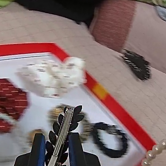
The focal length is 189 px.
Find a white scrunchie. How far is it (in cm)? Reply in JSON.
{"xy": [56, 77], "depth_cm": 26.7}
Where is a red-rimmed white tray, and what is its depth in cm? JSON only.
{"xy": [3, 47], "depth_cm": 29.9}
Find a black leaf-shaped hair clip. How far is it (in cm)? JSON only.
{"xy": [63, 130], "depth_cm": 13.2}
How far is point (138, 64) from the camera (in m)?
0.46
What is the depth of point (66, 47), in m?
0.42
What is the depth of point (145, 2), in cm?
52.9
